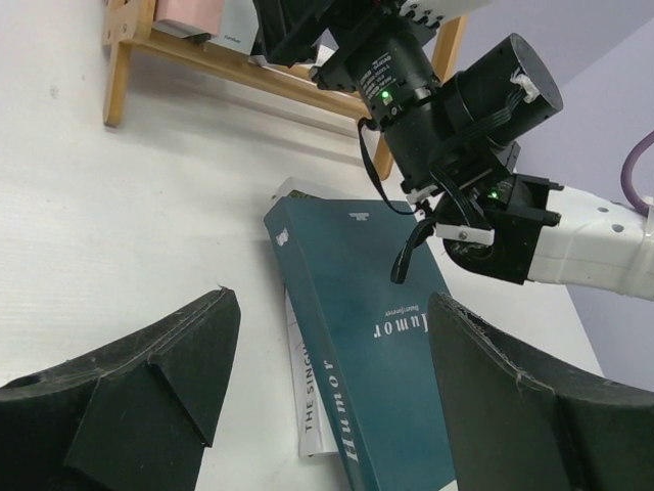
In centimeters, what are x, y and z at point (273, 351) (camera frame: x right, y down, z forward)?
(-4.8, 9.6, 40.4)

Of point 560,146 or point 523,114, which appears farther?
point 560,146

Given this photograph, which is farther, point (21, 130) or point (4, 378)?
point (21, 130)

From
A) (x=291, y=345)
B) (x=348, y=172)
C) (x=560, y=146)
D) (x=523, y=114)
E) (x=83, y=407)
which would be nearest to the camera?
(x=83, y=407)

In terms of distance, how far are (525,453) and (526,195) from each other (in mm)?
279

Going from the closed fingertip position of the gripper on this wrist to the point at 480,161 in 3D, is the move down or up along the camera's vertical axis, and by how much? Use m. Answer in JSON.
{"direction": "up", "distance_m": 0.074}

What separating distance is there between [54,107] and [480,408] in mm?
438

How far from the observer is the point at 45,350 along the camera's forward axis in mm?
307

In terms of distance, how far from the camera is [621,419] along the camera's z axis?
0.041m

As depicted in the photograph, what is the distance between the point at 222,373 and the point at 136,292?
25.6cm

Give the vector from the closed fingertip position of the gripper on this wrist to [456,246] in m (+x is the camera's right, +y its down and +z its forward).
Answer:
(0.091, -0.018, 0.165)

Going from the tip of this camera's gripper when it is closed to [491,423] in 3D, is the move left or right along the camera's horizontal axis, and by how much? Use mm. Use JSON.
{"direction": "right", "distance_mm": 29}

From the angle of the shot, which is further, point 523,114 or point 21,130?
point 21,130

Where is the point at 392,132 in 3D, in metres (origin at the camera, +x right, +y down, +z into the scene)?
(0.048, -0.081, 0.317)

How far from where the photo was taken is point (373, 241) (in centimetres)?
43.4

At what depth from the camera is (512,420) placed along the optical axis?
70 millimetres

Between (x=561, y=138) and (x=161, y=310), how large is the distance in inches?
35.08

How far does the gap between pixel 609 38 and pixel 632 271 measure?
77.0cm

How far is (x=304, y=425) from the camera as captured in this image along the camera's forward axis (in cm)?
37.3

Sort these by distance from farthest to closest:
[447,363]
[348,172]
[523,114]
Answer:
[348,172]
[523,114]
[447,363]

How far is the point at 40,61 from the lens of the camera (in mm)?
410

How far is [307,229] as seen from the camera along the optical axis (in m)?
0.392

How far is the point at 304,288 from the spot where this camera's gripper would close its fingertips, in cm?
23.0

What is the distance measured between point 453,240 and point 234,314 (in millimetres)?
208

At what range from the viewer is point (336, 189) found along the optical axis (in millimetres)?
562

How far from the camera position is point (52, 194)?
36.0 centimetres

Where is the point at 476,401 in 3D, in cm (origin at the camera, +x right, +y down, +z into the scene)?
(3.1, 3.2, 9.0)
